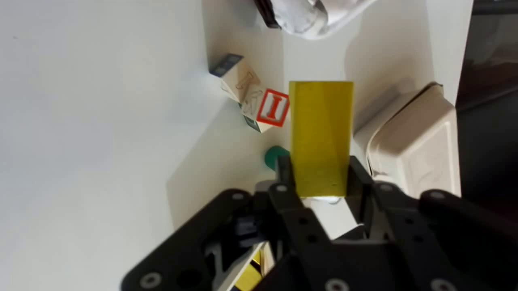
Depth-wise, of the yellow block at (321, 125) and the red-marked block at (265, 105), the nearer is the yellow block.
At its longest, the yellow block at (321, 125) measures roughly 5.9 cm.
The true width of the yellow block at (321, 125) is 2.9 cm.
